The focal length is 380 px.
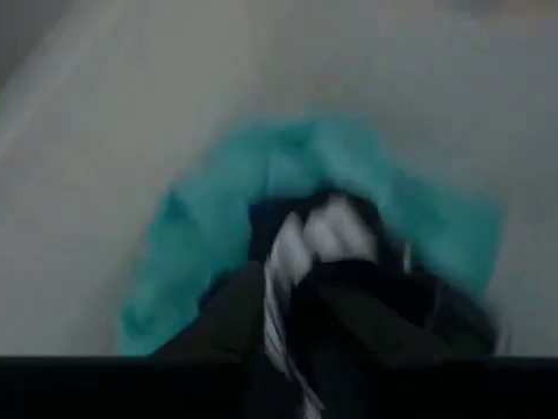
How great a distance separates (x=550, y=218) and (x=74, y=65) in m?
0.353

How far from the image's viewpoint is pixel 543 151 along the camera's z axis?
0.301 meters

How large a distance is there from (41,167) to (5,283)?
0.068 metres

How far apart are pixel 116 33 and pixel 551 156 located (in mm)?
316

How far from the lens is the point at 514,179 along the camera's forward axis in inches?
12.60

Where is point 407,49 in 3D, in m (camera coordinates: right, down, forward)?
(0.100, -0.126, 0.304)

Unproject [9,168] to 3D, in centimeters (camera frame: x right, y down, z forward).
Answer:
(-12.9, -2.0, 16.9)

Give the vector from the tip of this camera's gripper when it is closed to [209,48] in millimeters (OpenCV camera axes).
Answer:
(-51, -133, 151)

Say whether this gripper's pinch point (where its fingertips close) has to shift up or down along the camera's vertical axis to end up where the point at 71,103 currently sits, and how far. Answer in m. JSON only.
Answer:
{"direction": "up", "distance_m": 0.075}

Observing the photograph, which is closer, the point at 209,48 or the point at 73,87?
the point at 73,87

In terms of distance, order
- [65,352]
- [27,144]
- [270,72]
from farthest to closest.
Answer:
[270,72] > [65,352] > [27,144]

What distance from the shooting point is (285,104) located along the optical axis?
0.351 meters

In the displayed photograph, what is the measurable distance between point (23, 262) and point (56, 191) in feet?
0.144

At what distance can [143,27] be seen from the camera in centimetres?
20.6

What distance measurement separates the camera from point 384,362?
0.190 ft

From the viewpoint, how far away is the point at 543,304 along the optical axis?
319mm

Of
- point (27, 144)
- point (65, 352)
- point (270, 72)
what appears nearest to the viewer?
point (27, 144)

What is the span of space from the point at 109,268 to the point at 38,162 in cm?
10.7

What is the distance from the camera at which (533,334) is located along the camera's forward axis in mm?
316

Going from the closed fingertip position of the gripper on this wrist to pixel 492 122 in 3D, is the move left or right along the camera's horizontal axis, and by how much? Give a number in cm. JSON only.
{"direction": "right", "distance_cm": 16.4}

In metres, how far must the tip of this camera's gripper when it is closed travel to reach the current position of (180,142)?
0.202

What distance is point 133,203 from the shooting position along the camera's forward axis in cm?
26.2

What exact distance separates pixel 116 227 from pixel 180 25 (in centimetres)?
14.0

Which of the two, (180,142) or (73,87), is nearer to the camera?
(73,87)

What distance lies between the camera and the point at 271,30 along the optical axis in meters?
0.304

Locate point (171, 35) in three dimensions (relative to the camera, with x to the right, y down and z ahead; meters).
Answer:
(-0.066, -0.106, 0.225)
